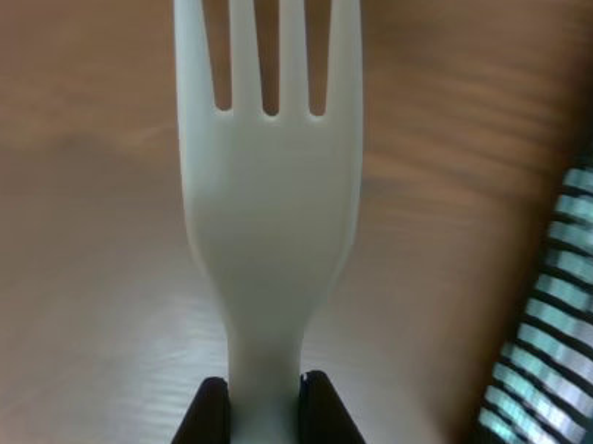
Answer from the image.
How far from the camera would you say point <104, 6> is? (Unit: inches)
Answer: 8.9
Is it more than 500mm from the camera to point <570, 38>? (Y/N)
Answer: N
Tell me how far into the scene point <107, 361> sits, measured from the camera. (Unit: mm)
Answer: 242
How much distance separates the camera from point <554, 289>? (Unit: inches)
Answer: 10.1
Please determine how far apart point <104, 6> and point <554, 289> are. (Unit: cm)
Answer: 27.0
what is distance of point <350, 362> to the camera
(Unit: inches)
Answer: 9.9
